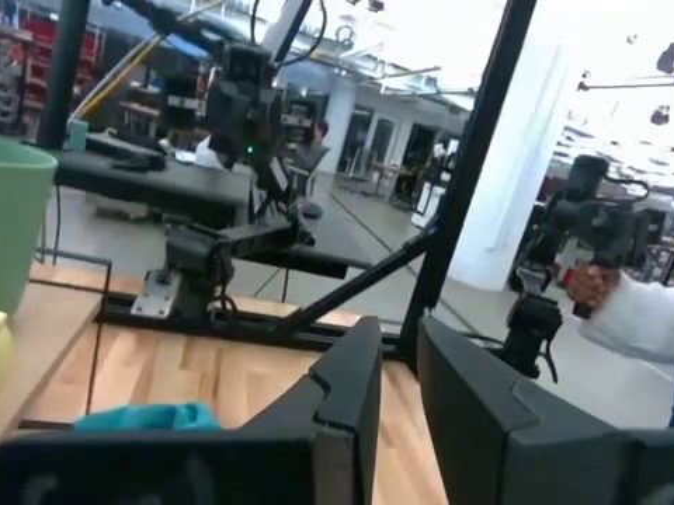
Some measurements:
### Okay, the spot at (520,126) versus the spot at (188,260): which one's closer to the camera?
Pretty sure it's the spot at (188,260).

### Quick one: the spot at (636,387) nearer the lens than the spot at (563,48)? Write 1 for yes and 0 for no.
1

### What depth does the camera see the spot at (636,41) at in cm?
Approximately 419 centimeters.

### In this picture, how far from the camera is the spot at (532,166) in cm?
The spot at (532,166) sits about 400 centimeters away.

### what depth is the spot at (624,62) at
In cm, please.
426 centimeters from the camera.

